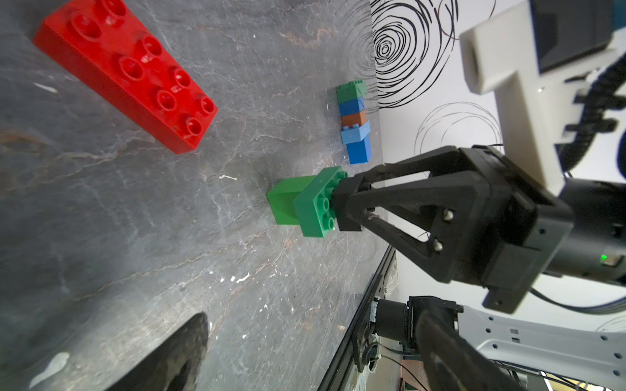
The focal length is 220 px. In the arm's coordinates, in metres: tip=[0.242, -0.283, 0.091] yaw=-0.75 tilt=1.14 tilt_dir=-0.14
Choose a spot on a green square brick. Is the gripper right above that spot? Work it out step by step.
Green square brick: pixel (311, 202)
Spot straight below the gripper: (192, 290)
Gap right in the image: about 0.054 m
Gap up in the image: about 0.053 m
Image right, in the arm's axes = (cos(yaw), sin(yaw)) = (cos(-0.75), sin(-0.75)) = (0.732, -0.682)
Image up, in the arm's axes = (-sin(yaw), cos(yaw)) = (0.682, 0.732)
Move = gap right * image right + gap up * image up = 0.054 * (0.732, -0.682) + 0.053 * (0.682, 0.732) = (0.076, 0.002) m
Goal = tip + move = (0.242, -0.283) + (0.076, 0.002) = (0.318, -0.281) m
Length of the move = sqrt(0.076^2 + 0.002^2) = 0.076 m
Lined up (within 0.02 m)? 0.076 >= 0.02, so no
